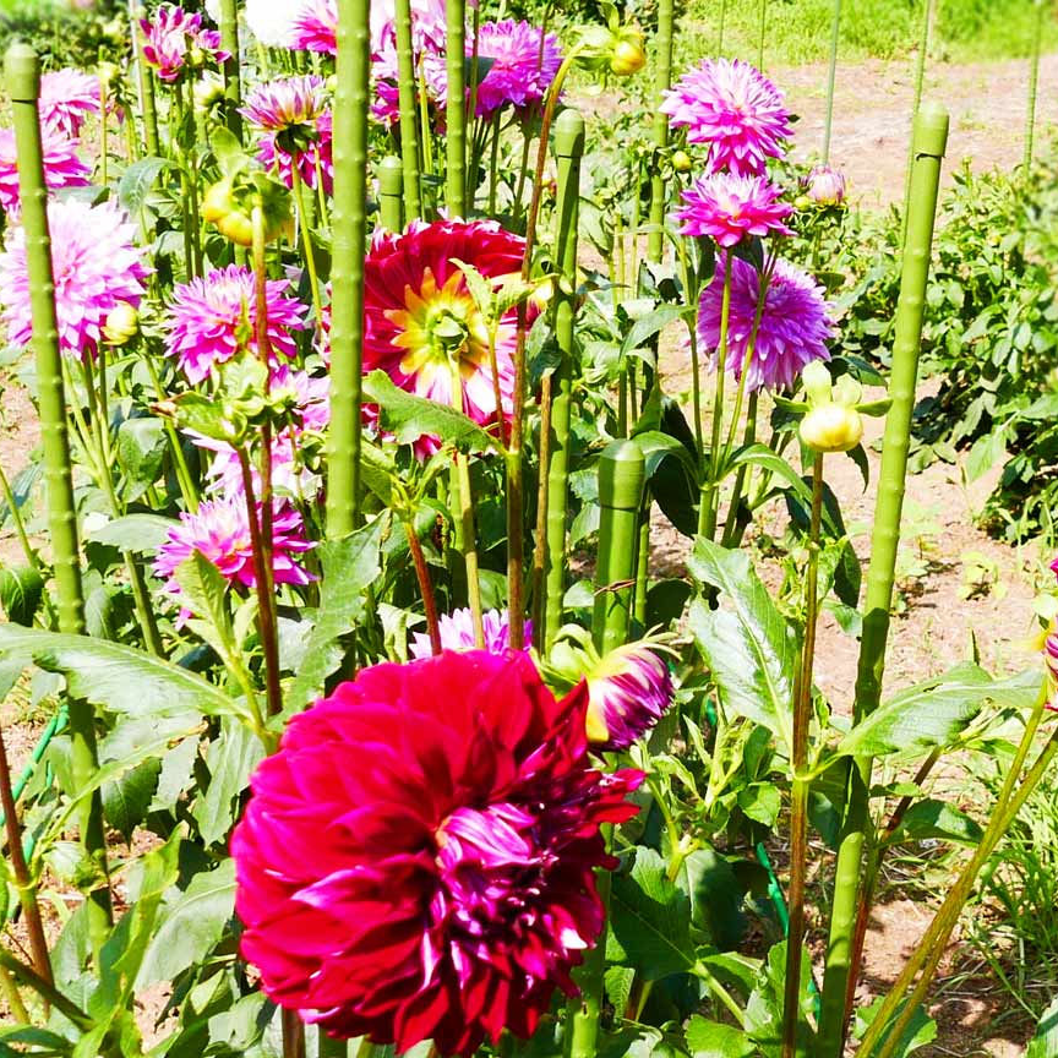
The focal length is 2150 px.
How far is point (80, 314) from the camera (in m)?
1.695
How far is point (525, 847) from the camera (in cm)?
109.2
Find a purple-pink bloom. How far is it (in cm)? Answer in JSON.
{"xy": [77, 274], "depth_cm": 171.0}
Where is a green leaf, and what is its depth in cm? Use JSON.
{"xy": [110, 674], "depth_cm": 130.5}
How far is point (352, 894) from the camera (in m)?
1.095
